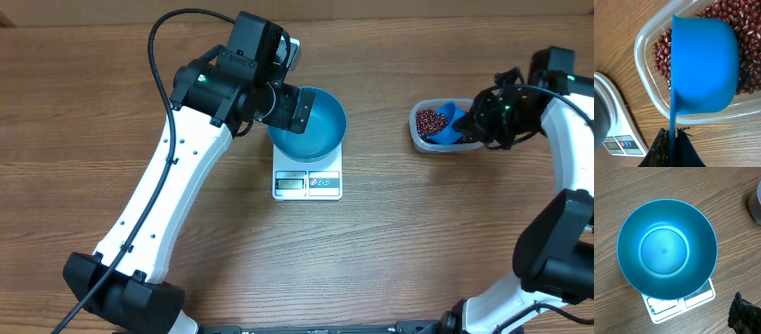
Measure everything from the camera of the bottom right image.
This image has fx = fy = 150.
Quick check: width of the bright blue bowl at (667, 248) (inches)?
From the image, the width of the bright blue bowl at (667, 248) is estimated at 6.5in.

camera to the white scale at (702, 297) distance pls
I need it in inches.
From the viewpoint of this photo, the white scale at (702, 297) is 13.1in away.

